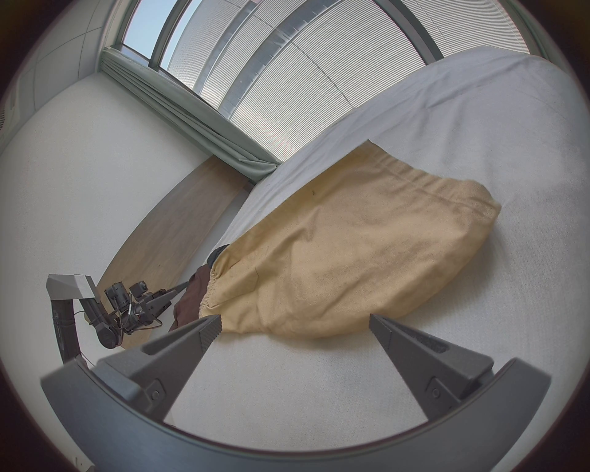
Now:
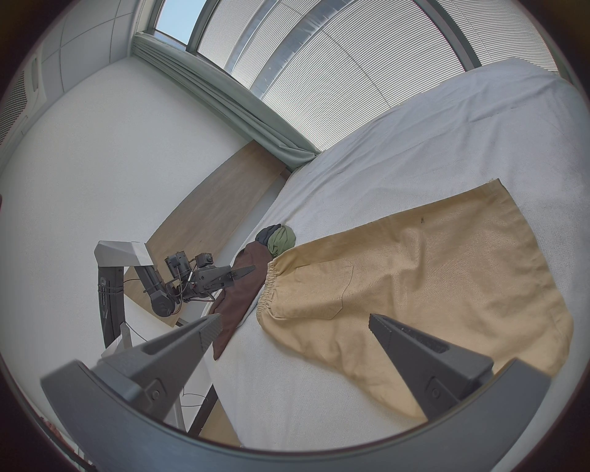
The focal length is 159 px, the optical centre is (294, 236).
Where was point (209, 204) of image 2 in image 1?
[167, 224]
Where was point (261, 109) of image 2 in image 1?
[220, 124]
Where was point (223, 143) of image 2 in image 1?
[183, 160]
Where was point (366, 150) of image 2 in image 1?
[318, 155]
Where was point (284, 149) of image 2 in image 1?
[244, 162]
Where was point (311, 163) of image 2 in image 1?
[272, 174]
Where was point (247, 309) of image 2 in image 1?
hidden
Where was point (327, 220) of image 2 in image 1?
hidden
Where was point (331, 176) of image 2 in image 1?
[283, 187]
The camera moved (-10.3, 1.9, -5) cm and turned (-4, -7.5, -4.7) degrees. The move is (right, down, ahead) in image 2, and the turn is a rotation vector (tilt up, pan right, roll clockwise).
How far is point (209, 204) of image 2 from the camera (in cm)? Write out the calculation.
In image 1: (167, 224)
Lens distortion: too large to triangulate
Estimated depth ≈ 96.4 cm
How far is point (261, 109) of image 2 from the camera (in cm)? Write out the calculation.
In image 1: (220, 124)
Lens distortion: too large to triangulate
Estimated depth ≈ 100.6 cm
